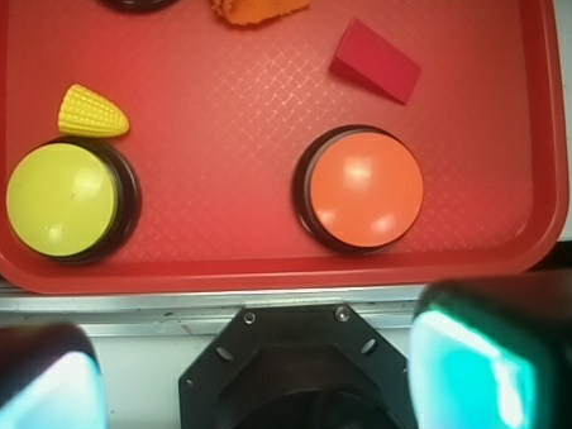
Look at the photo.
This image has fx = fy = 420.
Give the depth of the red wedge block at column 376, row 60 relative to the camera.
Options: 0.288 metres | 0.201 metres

0.288 metres

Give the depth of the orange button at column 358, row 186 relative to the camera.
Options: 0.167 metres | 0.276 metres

0.276 metres

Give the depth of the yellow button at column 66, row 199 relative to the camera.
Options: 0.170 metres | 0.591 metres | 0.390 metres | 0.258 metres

0.258 metres

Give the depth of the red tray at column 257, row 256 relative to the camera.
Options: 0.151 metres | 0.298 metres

0.298 metres

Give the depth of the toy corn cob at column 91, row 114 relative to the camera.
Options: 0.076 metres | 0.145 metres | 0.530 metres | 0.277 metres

0.277 metres

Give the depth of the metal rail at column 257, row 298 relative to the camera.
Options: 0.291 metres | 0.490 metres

0.291 metres

